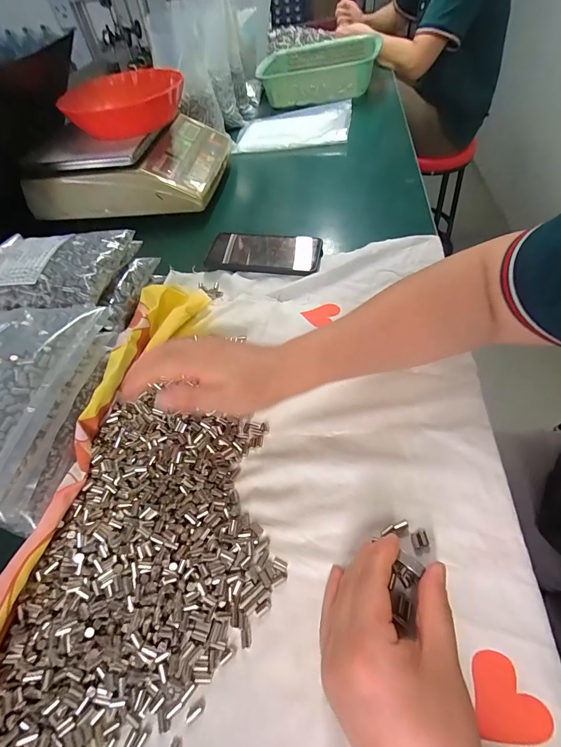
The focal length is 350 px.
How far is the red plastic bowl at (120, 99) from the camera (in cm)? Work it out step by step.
Opposite edges: (56, 106), (183, 83)
Physical size ≈ 23.2 cm
Size in the image = sqrt((183 - 56)^2 + (106 - 83)^2) = 129 px
Depth = focal length * physical size / size in the image = 350 * 23.2 / 129 = 62.9 cm
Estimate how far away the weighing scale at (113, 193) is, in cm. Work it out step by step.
Opposite edges: (37, 219), (231, 140)
Physical size ≈ 40.3 cm
Size in the image = sqrt((231 - 37)^2 + (219 - 140)^2) = 209 px
Depth = focal length * physical size / size in the image = 350 * 40.3 / 209 = 67.5 cm
